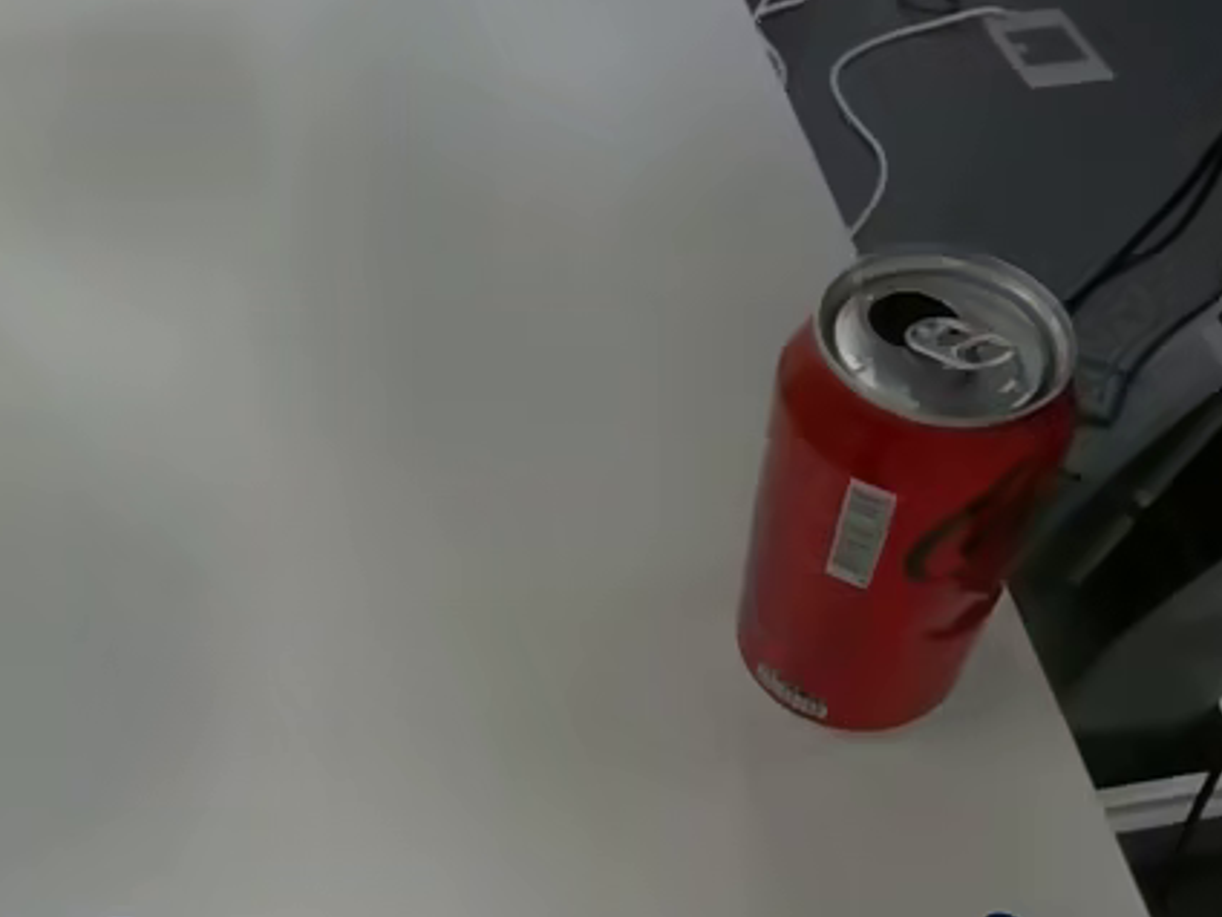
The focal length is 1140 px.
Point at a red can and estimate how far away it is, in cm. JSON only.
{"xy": [903, 454], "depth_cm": 22.8}
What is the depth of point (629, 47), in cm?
53.4
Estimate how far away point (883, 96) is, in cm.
178.9
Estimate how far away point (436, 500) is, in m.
0.379
